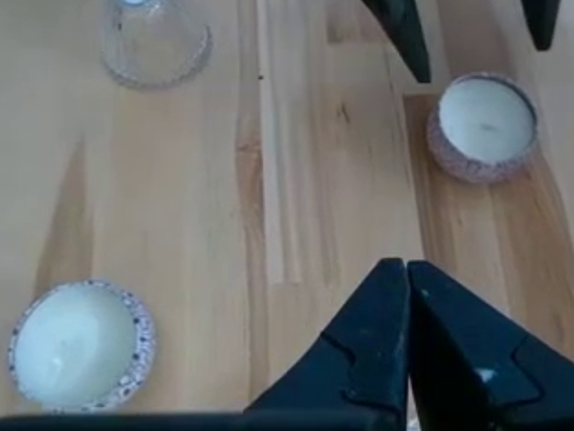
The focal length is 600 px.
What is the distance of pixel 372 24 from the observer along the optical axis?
0.382 m

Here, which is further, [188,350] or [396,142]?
[396,142]

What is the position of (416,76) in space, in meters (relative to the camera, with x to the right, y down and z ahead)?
(0.068, -0.072, 0.301)

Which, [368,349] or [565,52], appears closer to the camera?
[368,349]

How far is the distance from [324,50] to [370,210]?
0.111m

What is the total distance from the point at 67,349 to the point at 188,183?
0.108 m

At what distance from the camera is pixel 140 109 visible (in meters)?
0.368

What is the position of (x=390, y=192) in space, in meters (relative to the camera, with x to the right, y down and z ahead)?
(0.061, -0.014, 0.344)

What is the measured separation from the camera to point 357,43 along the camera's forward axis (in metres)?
0.378

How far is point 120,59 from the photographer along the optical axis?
0.380 meters

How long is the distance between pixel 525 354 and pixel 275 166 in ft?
0.955

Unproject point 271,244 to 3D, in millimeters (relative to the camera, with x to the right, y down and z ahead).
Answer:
(-7, 15, 338)

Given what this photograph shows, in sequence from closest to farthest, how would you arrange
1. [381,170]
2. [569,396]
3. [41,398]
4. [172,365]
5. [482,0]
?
[569,396] < [41,398] < [172,365] < [381,170] < [482,0]

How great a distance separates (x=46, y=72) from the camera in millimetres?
379

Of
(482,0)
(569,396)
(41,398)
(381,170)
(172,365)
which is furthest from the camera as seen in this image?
(482,0)

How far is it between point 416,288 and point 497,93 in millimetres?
275

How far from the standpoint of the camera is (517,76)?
0.366m

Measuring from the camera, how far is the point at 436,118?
0.323m

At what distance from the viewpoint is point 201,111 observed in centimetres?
36.6

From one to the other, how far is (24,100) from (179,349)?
0.179 m

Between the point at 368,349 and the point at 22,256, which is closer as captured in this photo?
the point at 368,349

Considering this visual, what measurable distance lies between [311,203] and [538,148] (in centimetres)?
14.3

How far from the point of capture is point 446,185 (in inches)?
13.56
